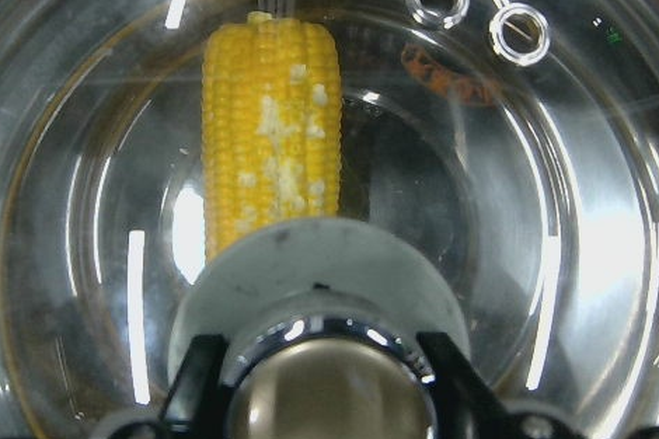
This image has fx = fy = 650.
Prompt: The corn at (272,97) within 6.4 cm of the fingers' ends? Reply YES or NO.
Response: NO.

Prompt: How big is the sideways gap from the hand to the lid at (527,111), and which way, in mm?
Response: 82 mm to the right.

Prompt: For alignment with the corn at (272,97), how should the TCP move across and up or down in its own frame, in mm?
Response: 11 mm to the left; 62 mm up.

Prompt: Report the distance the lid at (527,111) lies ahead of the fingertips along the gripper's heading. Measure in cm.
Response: 8.5 cm.

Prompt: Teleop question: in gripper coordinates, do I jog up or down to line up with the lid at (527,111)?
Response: Up.

